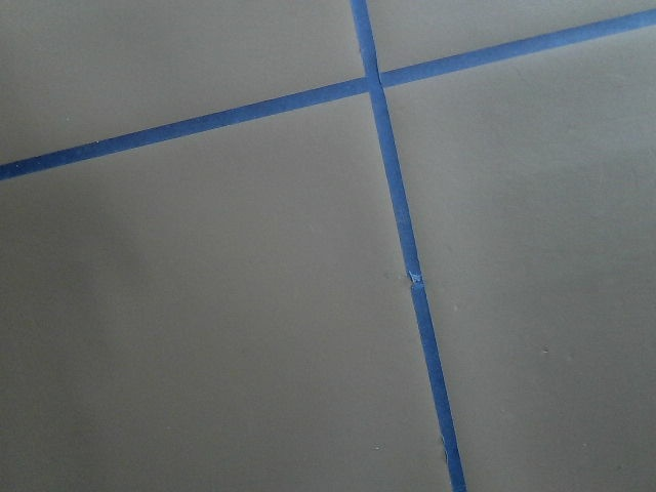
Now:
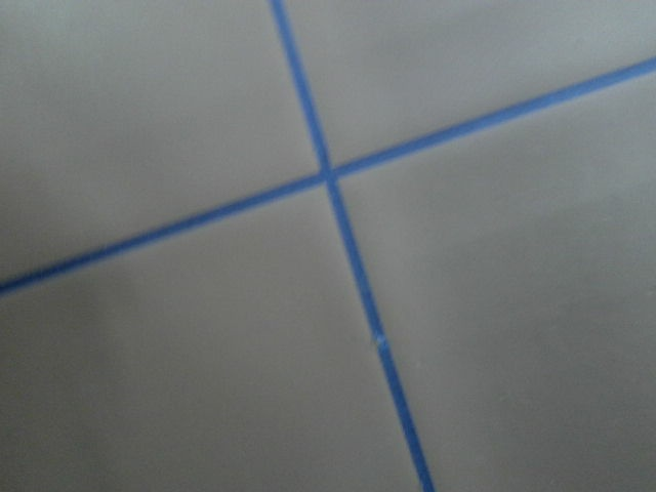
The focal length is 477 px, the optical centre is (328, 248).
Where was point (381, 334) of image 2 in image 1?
[418, 271]
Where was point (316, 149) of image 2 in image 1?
[364, 46]
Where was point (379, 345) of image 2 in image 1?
[414, 284]
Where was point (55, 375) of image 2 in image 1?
[30, 290]
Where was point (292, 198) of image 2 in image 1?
[330, 103]
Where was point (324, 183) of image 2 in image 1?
[368, 90]
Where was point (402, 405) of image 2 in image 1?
[432, 352]
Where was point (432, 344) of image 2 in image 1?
[473, 287]
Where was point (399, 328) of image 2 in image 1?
[438, 266]
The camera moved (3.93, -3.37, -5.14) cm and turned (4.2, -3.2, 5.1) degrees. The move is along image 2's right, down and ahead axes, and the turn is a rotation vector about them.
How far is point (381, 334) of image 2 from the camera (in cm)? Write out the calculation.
In image 1: (418, 271)
Lens distortion: small
With the camera's turn undone = (418, 271) rotated by (-4.2, 3.2, -5.1) degrees = (450, 297)
Shift in x = 450 - 381 = 69 px
Pixels from centre = 450 - 328 = 122 px
Depth = (focal length * move right - pixels from centre * move ahead) / shift = (477 * 3.93 - 122 * (-5.14)) / 69 = (1874.61 - (-627.08)) / 69 = 2501.69 / 69 = 36.3 cm
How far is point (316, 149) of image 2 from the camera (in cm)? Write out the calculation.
In image 1: (364, 46)
Lens distortion: small
With the camera's turn undone = (364, 46) rotated by (-4.2, 3.2, -5.1) degrees = (373, 82)
Shift in y = 82 - 149 = -67 px
Pixels from centre = 82 - 248 = -166 px
Depth = (focal length * move down - pixels from centre * move ahead) / shift = (477 * (-3.37) - (-166) * (-5.14)) / (-67) = (-1607.49 - 853.24) / (-67) = -2460.73 / (-67) = 36.7 cm
